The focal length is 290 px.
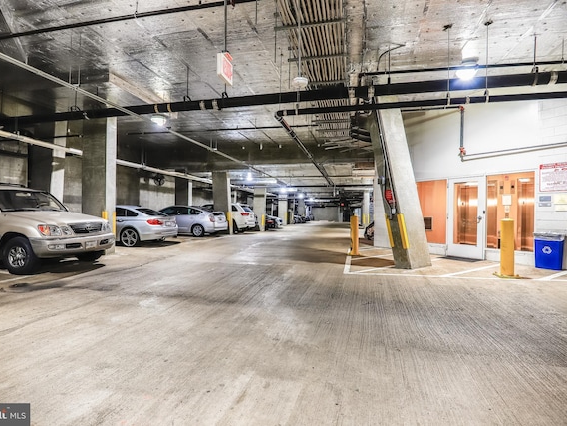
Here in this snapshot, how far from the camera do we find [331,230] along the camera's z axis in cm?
2222

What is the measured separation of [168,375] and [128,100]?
331 inches

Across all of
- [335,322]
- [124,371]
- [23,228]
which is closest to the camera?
[124,371]

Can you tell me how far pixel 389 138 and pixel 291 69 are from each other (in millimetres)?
3022

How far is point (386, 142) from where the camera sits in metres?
7.54

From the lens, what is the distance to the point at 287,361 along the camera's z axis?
101 inches

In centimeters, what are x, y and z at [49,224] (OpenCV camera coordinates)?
(-444, 23, 550)

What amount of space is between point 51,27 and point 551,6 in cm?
871

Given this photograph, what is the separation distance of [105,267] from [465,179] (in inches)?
403

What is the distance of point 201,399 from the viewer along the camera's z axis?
6.66 ft

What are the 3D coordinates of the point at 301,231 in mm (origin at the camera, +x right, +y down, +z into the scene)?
(1264, 1345, 20767)

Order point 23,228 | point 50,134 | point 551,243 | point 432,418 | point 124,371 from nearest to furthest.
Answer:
point 432,418
point 124,371
point 23,228
point 551,243
point 50,134

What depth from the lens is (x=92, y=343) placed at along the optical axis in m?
2.84

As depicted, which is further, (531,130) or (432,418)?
(531,130)

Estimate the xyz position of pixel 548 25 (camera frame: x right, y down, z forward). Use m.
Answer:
(4.71, -3.33, 5.26)

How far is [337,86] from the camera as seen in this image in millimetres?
6198

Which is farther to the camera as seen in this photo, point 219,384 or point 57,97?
point 57,97

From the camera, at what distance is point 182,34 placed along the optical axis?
5.62 metres

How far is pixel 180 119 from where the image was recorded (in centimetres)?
1051

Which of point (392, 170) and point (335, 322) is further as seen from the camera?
point (392, 170)

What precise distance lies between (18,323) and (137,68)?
603 centimetres

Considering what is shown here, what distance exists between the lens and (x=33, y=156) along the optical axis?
1011 cm

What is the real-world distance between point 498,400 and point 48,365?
11.5 ft
